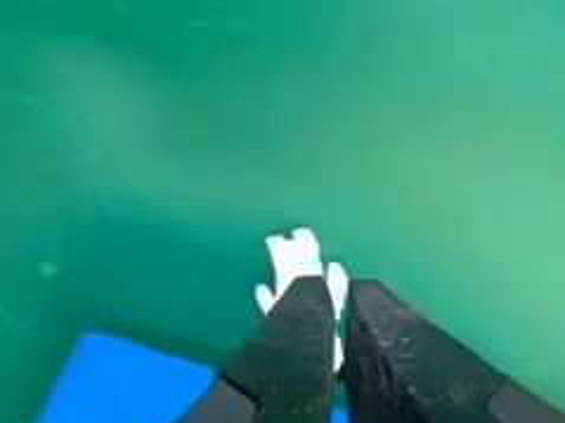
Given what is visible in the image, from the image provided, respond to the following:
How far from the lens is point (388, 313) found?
92 mm

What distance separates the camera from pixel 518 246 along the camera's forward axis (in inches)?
7.68

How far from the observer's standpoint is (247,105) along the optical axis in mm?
168

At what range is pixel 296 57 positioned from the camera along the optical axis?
0.166m

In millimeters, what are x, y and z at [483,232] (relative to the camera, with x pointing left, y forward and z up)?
(-50, 191, -5)

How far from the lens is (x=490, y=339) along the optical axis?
0.672 feet

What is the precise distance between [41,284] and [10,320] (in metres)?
0.011

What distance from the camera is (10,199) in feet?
0.544

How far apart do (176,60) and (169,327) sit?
0.065 meters

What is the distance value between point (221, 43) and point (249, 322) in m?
0.068

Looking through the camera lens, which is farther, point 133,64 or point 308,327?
point 133,64

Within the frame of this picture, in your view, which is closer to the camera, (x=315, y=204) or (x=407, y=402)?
(x=407, y=402)

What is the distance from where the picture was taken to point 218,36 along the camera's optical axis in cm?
16.1

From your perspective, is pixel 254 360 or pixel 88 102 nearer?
pixel 254 360

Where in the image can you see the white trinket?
(294, 265)

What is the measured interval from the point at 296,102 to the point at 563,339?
0.102 meters

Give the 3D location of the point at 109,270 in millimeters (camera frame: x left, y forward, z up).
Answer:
(40, 177, -13)

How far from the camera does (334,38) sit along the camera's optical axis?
16.5 centimetres
